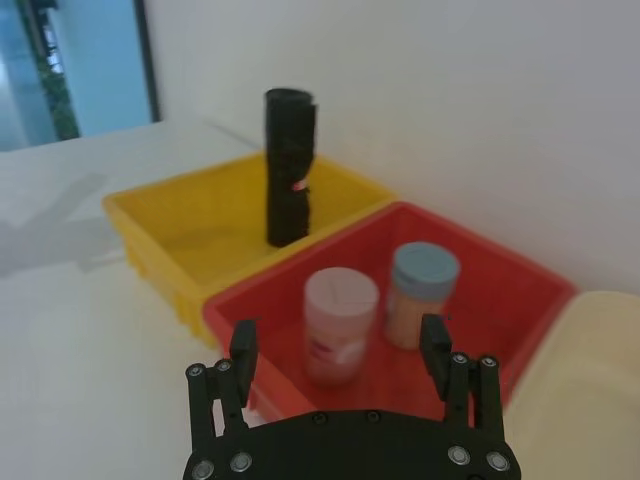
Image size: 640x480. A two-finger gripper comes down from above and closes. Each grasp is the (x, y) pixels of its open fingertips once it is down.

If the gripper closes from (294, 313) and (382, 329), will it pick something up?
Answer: Yes

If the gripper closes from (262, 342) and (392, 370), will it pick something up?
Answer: No

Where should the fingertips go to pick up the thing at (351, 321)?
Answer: [[289, 314], [386, 329]]

